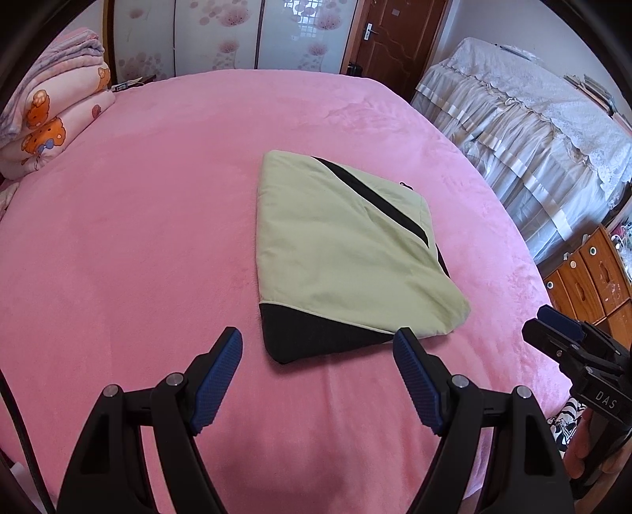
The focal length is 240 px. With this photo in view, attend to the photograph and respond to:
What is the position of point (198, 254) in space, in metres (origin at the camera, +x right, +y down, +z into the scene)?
(-0.162, -0.019, 0.314)

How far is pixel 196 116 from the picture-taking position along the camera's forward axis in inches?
22.96

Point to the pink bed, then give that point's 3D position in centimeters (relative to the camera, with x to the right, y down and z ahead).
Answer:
[138,245], at (-27.2, -3.5, 30.5)

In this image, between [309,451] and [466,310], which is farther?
[466,310]

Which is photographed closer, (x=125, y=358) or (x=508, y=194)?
(x=125, y=358)

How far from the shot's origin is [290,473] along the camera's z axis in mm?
187

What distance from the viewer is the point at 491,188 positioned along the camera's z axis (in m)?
0.954

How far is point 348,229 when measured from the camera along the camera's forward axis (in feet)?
1.097

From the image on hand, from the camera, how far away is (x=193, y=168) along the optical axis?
42.3 cm

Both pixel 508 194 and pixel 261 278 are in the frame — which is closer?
pixel 261 278

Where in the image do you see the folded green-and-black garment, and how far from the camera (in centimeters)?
[348, 253], 31.5 centimeters

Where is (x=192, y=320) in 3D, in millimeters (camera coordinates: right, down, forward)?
(-147, 64, 263)

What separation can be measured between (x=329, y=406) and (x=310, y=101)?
88.5 cm

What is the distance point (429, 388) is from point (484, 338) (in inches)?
13.16

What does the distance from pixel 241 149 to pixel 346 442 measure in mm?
557

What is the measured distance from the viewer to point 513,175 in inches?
32.02

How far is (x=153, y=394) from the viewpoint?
0.061 meters

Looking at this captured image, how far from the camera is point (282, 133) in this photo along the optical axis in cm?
53.8

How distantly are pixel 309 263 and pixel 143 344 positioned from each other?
232 mm
